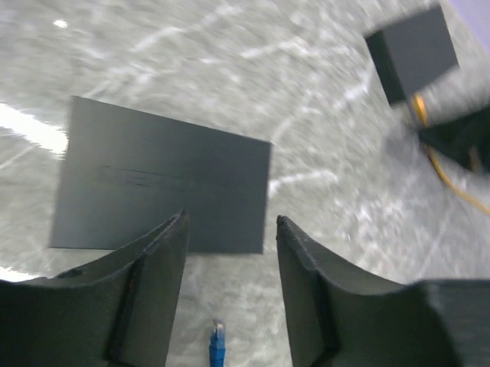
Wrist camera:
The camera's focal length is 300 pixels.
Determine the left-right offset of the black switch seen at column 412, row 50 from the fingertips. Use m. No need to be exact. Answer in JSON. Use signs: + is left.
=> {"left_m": -0.22}
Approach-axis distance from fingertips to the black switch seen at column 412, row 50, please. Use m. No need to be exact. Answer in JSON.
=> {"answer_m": 0.31}
